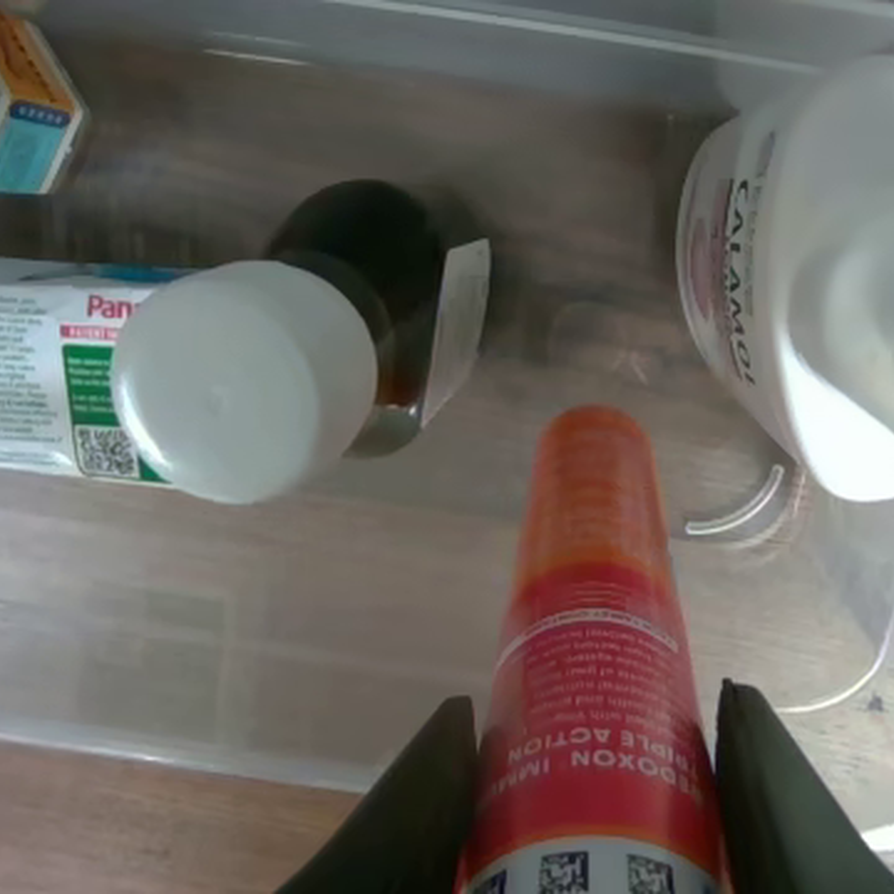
The white cap and the container near x=132, y=622: which of them is farther from the lens?
the container
Before the grasp: does the white cap fit within a 8 cm grip aperture?
yes
